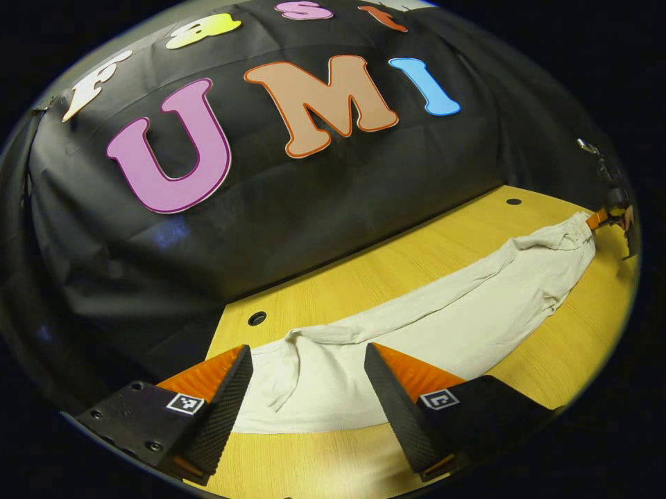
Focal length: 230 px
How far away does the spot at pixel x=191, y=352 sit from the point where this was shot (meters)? 0.521
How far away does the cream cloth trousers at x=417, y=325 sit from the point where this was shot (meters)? 0.301
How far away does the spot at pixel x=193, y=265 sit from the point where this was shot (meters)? 0.461
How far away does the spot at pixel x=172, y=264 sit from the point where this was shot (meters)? 0.437
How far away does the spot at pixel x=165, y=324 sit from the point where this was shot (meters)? 0.475
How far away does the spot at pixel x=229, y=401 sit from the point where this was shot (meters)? 0.075
